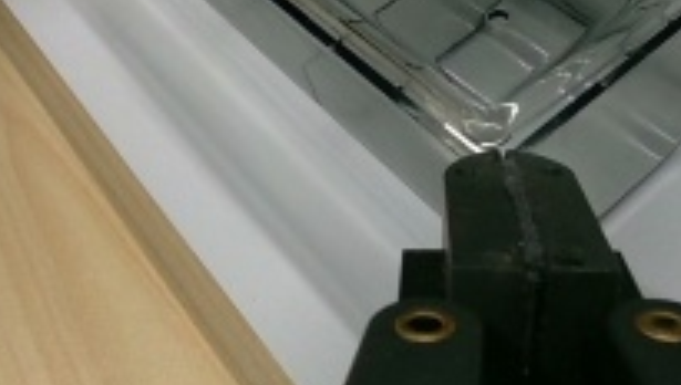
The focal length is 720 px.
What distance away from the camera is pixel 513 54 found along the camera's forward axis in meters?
0.174

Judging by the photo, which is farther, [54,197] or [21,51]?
[21,51]

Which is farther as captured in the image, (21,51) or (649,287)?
(21,51)

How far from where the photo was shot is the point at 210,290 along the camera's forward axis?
15.9cm

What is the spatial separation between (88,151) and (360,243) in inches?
3.97

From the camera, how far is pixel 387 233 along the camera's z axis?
0.158 metres

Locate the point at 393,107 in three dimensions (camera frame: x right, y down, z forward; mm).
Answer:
(9, -14, 122)

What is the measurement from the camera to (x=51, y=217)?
212 mm

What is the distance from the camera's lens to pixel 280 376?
0.477 feet

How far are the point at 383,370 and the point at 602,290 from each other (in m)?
0.024

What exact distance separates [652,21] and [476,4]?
0.077 meters

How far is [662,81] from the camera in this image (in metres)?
0.122

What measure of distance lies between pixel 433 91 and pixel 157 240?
3.83 inches

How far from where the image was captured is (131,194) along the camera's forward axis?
183 mm

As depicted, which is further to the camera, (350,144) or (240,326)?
(350,144)

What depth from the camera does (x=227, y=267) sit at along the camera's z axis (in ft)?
0.535

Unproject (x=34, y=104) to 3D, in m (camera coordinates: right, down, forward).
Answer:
(-0.095, -0.028, 0.242)

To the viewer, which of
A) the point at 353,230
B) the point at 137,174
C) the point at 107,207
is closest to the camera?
the point at 353,230

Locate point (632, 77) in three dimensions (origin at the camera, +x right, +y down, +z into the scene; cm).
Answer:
(4.9, -1.9, 11.4)

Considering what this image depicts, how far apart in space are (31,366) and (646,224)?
14.5 cm

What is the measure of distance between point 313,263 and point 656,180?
7.6 cm

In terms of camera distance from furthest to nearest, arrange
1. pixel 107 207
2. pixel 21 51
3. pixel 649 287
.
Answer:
pixel 21 51 > pixel 107 207 > pixel 649 287

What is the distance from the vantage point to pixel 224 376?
16.9 centimetres
